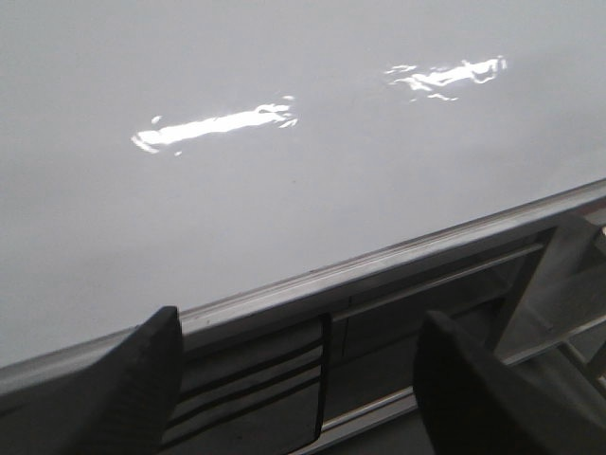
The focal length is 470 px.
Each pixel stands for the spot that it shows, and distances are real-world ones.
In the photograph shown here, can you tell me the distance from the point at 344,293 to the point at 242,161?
0.486 feet

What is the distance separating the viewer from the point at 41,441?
61 millimetres

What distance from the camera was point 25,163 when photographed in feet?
0.98

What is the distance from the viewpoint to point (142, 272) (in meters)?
0.33

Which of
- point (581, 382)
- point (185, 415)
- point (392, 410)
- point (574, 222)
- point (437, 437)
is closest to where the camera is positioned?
point (437, 437)

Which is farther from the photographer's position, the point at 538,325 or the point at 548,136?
the point at 538,325

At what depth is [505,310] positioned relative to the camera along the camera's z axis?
0.67 m

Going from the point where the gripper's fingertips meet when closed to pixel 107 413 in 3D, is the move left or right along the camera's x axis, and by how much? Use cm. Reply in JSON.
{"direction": "left", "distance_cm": 2.9}

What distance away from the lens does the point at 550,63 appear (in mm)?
430

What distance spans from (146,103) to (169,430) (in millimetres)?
336

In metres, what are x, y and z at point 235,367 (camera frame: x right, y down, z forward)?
(-0.067, 0.155, 0.457)

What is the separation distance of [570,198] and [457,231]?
0.13 m

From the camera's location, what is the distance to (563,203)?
1.499ft

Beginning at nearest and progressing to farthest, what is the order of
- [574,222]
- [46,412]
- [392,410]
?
[46,412] < [574,222] < [392,410]

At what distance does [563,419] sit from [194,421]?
478mm

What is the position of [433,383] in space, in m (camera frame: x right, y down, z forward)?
(0.028, 0.038, 0.103)

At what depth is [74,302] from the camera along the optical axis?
31.6 cm

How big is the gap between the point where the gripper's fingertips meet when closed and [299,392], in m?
0.46

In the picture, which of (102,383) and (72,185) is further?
(72,185)

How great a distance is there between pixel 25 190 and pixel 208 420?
315 millimetres

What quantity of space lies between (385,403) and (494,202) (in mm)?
407

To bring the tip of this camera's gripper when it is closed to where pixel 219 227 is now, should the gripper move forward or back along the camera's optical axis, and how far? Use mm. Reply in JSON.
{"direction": "forward", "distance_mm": 228}

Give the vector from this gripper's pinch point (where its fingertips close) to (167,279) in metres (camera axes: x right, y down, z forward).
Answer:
(-0.097, 0.017, 0.219)

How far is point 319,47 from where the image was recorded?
35.7 centimetres

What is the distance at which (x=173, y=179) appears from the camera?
0.33 meters

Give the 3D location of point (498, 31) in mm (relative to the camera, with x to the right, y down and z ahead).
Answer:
(168, -152, 406)
